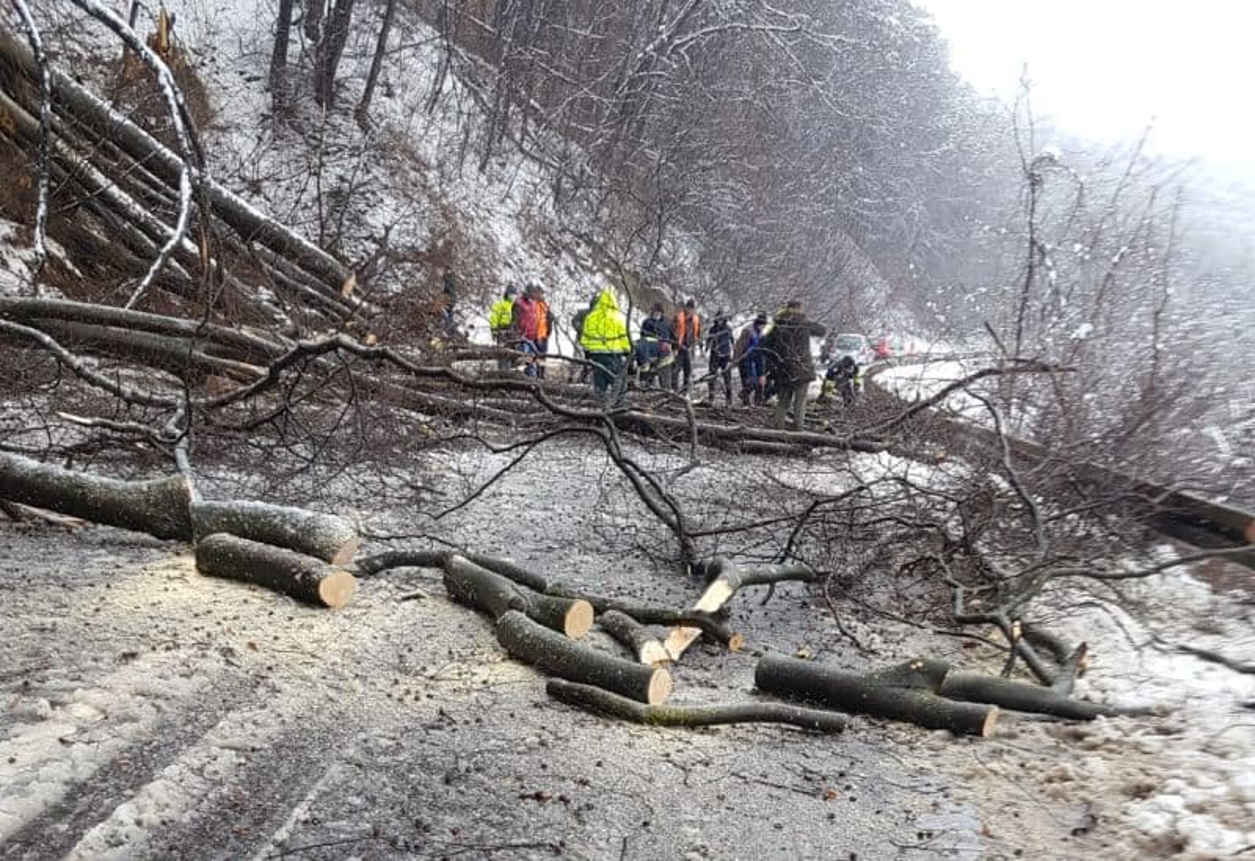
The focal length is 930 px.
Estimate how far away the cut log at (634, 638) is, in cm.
471.1
